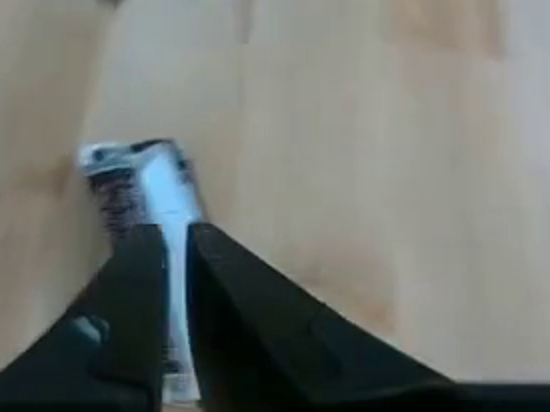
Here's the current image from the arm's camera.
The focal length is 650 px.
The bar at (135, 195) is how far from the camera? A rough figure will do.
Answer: 161 mm
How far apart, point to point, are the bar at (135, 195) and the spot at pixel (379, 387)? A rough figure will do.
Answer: 109 mm
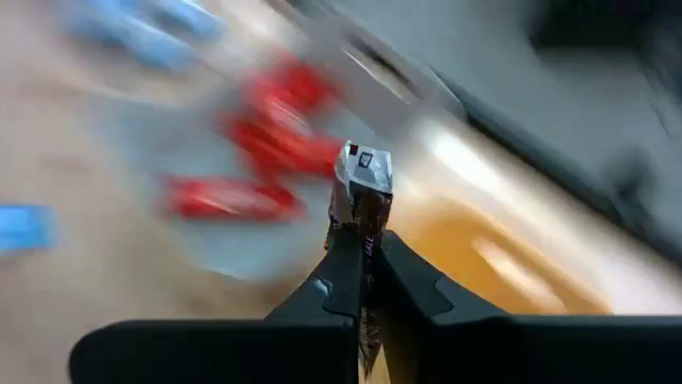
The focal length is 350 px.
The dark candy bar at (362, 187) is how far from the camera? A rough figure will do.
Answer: 95 mm
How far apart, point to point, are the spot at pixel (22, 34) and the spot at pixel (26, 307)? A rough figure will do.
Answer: 249 mm
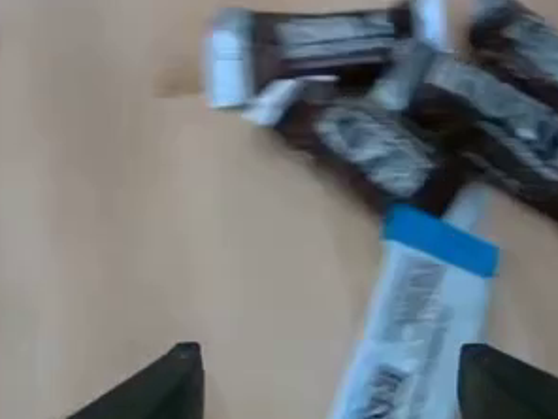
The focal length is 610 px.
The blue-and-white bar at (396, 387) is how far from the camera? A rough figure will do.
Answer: 157 mm
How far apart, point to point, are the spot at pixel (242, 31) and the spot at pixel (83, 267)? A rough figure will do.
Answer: 89 mm
